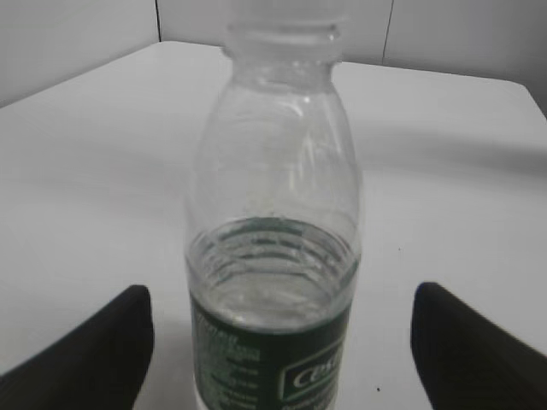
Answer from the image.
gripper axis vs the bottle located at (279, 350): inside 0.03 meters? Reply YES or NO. YES.
